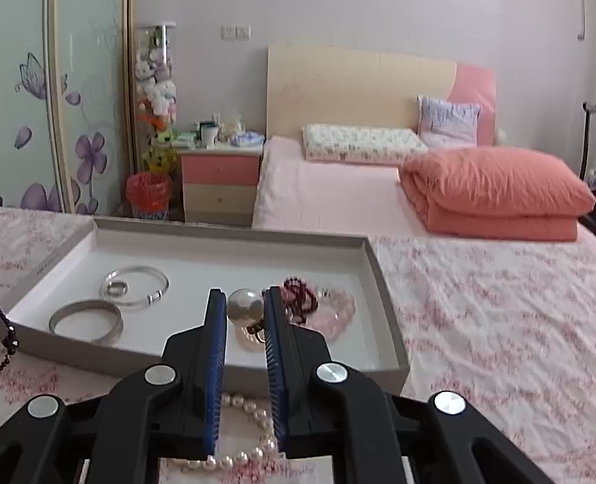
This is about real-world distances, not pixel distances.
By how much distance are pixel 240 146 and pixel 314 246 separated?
68.19 inches

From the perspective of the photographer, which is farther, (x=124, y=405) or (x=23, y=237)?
(x=23, y=237)

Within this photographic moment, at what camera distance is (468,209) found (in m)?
1.17

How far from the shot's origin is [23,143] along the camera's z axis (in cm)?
119.8

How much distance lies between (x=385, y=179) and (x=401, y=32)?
107.6cm

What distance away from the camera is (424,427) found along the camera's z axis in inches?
2.83

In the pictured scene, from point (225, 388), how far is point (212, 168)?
190.5 centimetres

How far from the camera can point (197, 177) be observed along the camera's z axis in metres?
2.06

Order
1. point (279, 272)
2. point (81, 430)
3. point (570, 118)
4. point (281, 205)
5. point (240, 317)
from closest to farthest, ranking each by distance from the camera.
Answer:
1. point (81, 430)
2. point (240, 317)
3. point (279, 272)
4. point (281, 205)
5. point (570, 118)

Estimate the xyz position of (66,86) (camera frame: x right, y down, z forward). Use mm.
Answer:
(-1042, -701, 1411)

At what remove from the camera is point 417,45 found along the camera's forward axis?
2083mm

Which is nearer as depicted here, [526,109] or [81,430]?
[81,430]

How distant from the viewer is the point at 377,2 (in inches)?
77.28

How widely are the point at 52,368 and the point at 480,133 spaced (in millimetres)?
2507

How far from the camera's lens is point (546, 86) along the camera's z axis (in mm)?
2182

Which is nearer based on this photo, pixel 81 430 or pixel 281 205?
pixel 81 430

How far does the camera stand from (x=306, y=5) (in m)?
1.97

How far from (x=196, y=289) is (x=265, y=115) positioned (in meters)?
2.06

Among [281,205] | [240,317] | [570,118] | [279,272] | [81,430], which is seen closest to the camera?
[81,430]

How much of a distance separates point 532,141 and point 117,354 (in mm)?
2924

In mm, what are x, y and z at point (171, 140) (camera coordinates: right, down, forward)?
(-725, -584, 2081)

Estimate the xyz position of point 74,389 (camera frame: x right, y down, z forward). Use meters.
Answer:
(-0.159, 0.114, 0.232)

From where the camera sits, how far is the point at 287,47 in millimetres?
2034
